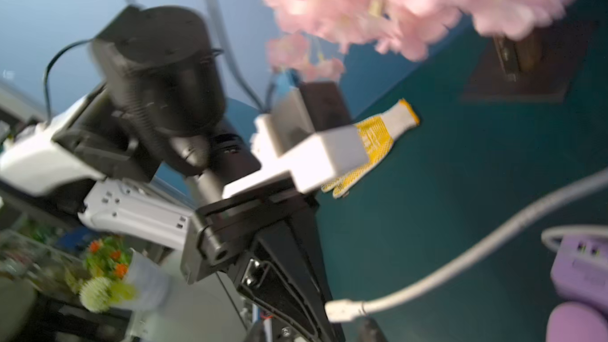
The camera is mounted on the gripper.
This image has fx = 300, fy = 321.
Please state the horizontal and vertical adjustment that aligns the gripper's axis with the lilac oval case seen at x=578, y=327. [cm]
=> The alignment correction needed for the lilac oval case seen at x=578, y=327 in the gripper's frame is 23.2 centimeters to the right and 14.0 centimeters down.
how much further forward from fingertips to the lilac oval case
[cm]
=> The axial distance from the jaws to the lilac oval case is 11.3 centimeters.
